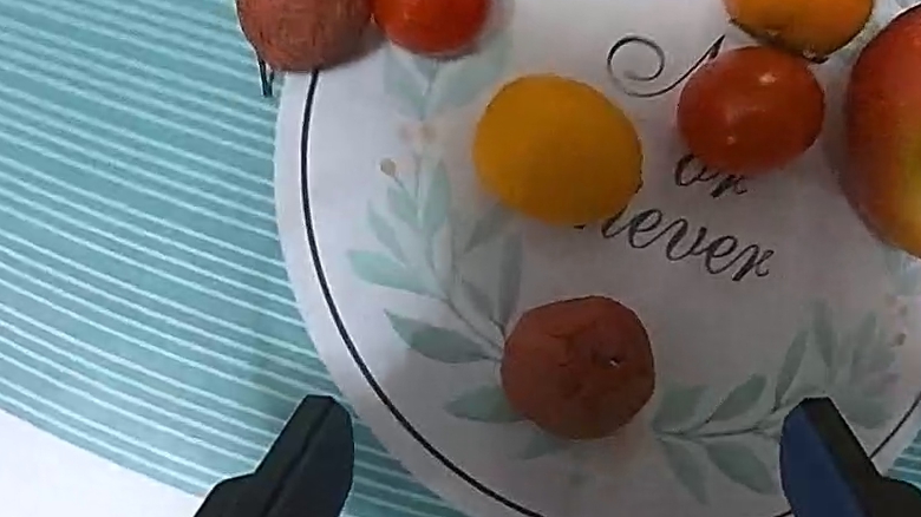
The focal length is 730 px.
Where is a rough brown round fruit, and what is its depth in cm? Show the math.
Pixel: (577, 362)
Edge pixels: (501, 380), (651, 358)
Size in pixels = √((651 - 501)² + (380 - 358)²) = 152 px
True size ≈ 3.2 cm
Distance = focal length × true size / size in pixels = 730 × 3.2 / 152 = 15.4 cm
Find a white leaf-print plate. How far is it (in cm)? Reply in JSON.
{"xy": [762, 288], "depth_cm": 18.1}
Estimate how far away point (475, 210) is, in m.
0.167
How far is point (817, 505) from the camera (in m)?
0.096
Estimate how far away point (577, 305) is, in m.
0.151
